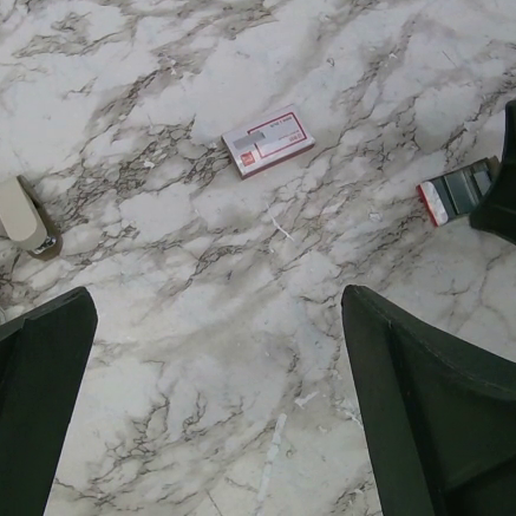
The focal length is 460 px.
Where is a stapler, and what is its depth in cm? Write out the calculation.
Pixel: (30, 227)
Edges: (2, 182), (49, 259)
Apparent span = sqrt((49 - 2)**2 + (259 - 182)**2) = 90 px
Physical span ~ 6.6 cm
Depth = focal length * physical span / apparent span = 460 * 6.6 / 90 = 33.7 cm
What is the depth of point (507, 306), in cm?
37.5
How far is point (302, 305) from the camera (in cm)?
36.5
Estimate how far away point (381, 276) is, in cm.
37.3
